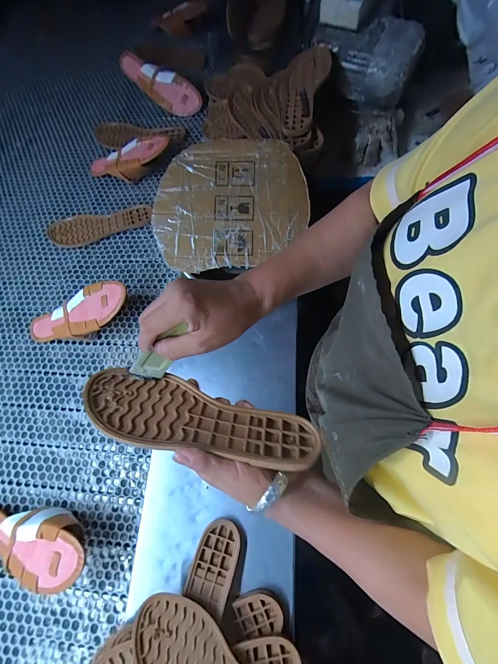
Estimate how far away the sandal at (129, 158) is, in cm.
70.8
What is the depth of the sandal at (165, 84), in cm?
77.2
